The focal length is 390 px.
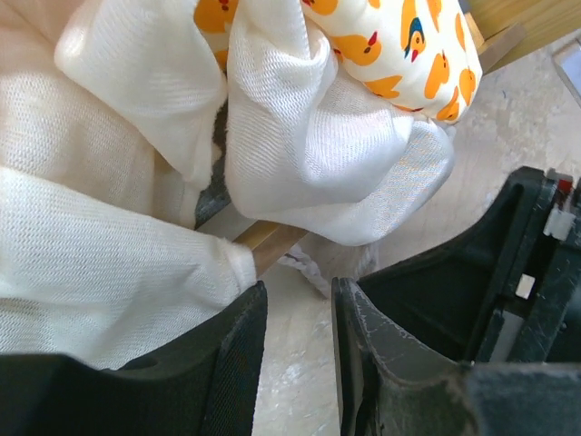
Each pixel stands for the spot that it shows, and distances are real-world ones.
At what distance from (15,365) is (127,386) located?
12 mm

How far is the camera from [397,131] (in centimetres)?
13.0

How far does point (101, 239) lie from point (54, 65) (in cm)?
4.4

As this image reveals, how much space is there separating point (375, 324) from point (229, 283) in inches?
2.11

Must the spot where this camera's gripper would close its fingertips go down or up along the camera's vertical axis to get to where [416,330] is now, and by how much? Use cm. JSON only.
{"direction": "down", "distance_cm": 3.1}

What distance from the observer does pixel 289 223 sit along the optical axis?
140 millimetres

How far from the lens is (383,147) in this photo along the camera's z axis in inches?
4.88

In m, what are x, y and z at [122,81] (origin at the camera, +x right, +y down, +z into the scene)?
(-0.033, -0.027, 0.079)

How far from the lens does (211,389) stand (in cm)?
6.8

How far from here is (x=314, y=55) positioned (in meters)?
0.089

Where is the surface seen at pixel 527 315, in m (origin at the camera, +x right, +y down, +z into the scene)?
(0.089, 0.037, 0.138)

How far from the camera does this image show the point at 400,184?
0.507ft

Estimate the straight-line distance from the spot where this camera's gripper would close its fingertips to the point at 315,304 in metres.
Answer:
0.112

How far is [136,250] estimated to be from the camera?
0.352 feet

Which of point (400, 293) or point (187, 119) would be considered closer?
point (187, 119)

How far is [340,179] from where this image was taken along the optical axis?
11.7 centimetres

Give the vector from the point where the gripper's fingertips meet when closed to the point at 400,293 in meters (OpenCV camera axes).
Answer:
(0.051, 0.013, 0.046)

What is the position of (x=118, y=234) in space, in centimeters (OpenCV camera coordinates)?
(-4.4, 0.4, 10.4)

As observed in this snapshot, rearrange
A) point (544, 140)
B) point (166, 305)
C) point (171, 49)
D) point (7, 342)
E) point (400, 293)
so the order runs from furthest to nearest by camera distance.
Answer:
point (544, 140)
point (400, 293)
point (166, 305)
point (7, 342)
point (171, 49)

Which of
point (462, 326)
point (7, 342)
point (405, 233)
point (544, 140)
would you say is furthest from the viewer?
point (544, 140)

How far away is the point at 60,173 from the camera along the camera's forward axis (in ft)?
0.320

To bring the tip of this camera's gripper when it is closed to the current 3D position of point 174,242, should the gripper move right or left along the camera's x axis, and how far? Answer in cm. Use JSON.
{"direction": "left", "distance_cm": 3.9}

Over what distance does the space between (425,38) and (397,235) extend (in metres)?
0.187

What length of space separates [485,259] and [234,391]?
0.395 ft

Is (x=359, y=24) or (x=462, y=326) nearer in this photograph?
(x=359, y=24)

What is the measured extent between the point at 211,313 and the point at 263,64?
0.081 metres
